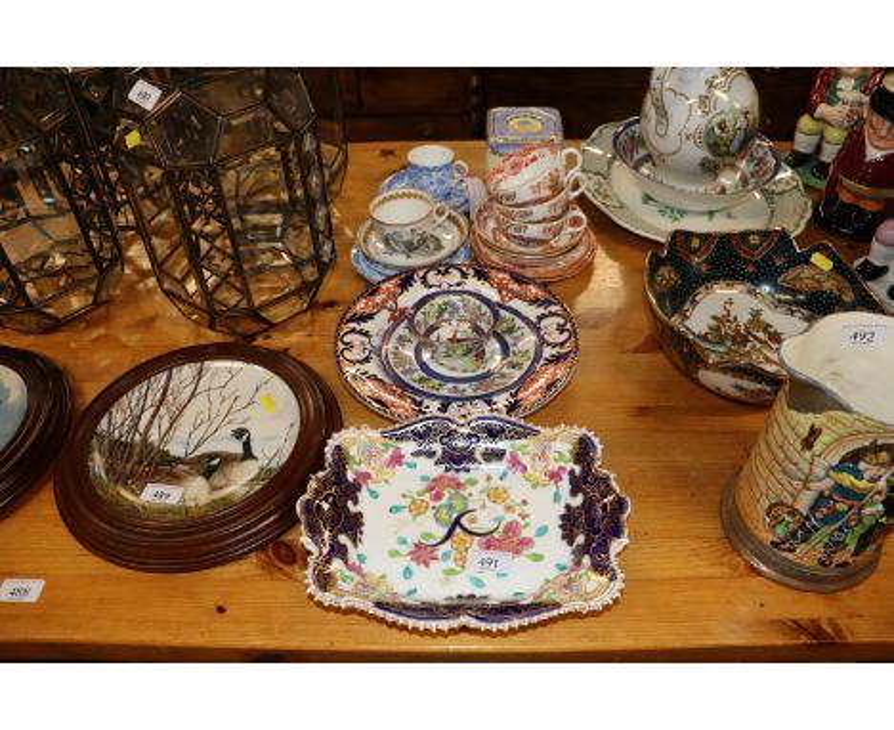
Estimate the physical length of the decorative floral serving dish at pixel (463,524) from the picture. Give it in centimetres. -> close to 28 cm
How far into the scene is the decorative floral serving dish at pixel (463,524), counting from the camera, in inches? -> Depth: 44 in.
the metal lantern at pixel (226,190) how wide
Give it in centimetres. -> My estimate is 19 cm.
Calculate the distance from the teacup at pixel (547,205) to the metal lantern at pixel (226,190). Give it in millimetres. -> Roughly 337 mm.
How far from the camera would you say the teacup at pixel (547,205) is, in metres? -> 1.31 m from the camera.
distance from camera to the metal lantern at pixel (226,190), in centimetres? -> It's about 133 cm away.
